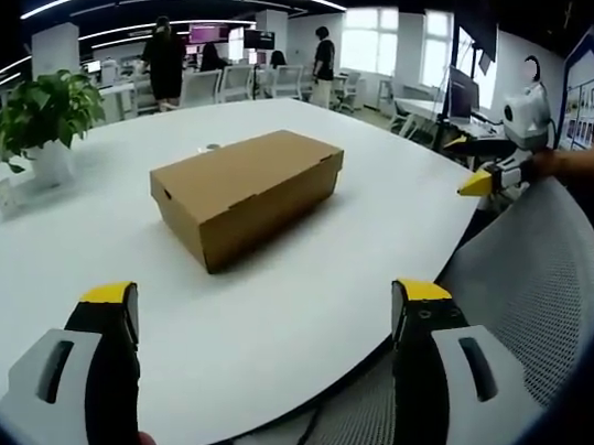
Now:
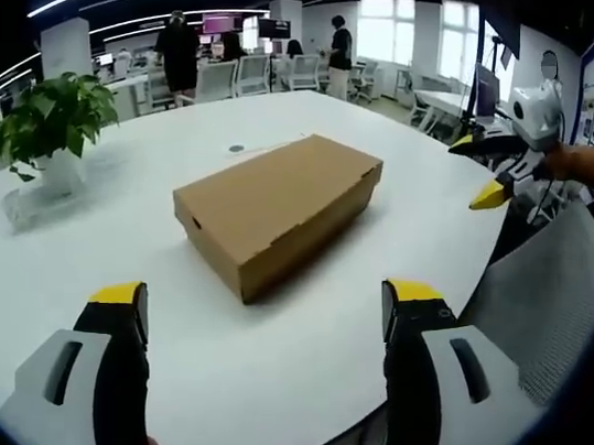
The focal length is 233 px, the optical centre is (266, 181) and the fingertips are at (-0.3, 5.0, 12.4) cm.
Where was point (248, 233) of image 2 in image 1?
[211, 200]
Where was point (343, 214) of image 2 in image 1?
[305, 194]
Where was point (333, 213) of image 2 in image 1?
[295, 191]
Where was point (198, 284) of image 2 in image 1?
[169, 257]
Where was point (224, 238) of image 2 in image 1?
[189, 204]
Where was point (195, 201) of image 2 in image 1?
[168, 178]
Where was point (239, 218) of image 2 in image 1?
[205, 190]
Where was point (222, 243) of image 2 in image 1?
[186, 207]
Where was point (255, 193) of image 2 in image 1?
[221, 171]
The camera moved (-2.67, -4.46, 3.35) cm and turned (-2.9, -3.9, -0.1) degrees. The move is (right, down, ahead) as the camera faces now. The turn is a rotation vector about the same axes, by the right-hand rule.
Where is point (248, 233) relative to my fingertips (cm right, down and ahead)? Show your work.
In image 1: (211, 200)
Lens distortion: small
With the camera's turn undone = (211, 200) rotated by (2.9, 3.9, 0.1) degrees = (228, 188)
Shift in y = 188 - 233 = -45 px
Pixels from centre = 188 - 181 = 7 px
Depth = (focal length * move down - pixels from centre * move ahead) / shift = (233 * (-4.46) - 7 * 3.35) / (-45) = (-1039.18 - 23.45) / (-45) = -1062.63 / (-45) = 23.6 cm
Right of the camera = (x - centre x) * depth / focal length = (248 - 266) * 23.6 / 233 = -1.8 cm
Down from the camera = (y - centre y) * depth / focal length = (233 - 181) * 23.6 / 233 = 5.3 cm
Offset = (right, down, depth) - fingertips = (-1.8, 5.3, 23.6) - (-0.3, 5.0, 12.4) = (-1.5, 0.3, 11.2) cm
Between the fingers? no
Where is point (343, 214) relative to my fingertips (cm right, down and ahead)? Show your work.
In image 1: (305, 194)
Lens distortion: small
With the camera's turn undone = (305, 194) rotated by (2.9, 3.9, 0.1) degrees = (321, 182)
Shift in y = 182 - 214 = -32 px
Pixels from centre = 182 - 181 = 1 px
Depth = (focal length * move down - pixels from centre * move ahead) / shift = (233 * (-4.46) - 1 * 3.35) / (-32) = (-1039.18 - 3.35) / (-32) = -1042.53 / (-32) = 32.6 cm
Right of the camera ~ 11.2 cm
Down from the camera ~ 4.7 cm
Offset = (right, down, depth) - fingertips = (11.2, 4.7, 32.6) - (-0.3, 5.0, 12.4) = (11.5, -0.3, 20.2) cm
Between the fingers? no
